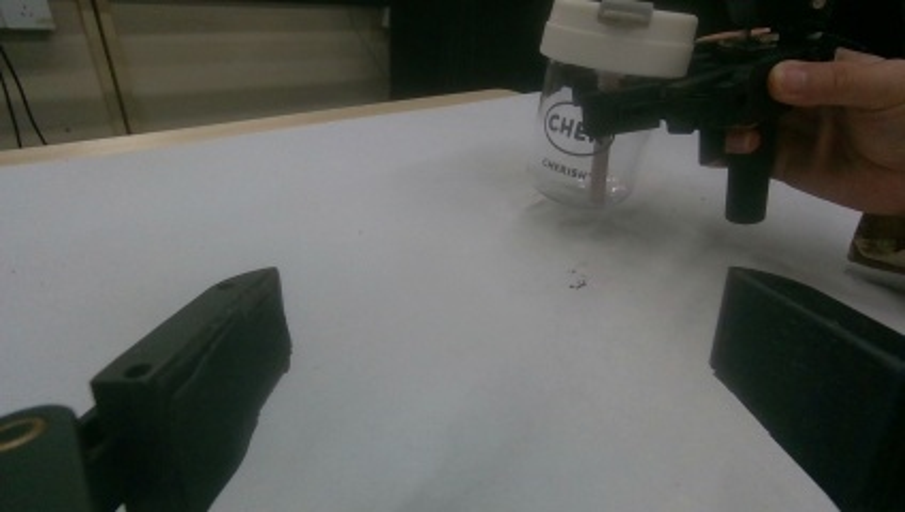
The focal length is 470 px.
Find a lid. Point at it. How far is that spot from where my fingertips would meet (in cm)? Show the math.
Where the fingertips would meet: at (492, 287), depth ≈ 11.4 cm
Lid: at (613, 37), depth ≈ 23.8 cm
Forward = object depth - fingertip depth = 23.8 - 11.4 = 12.4 cm
Right of the fingertips ≈ 7.3 cm
Down from the fingertips ≈ -12.1 cm
Straight-line distance = √(forward² + right² + down²) = √(12.4² + 7.3² + (-12.1)²) = 18.8 cm
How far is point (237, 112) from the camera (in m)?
1.53
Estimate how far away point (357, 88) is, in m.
1.84
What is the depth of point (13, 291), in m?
0.21
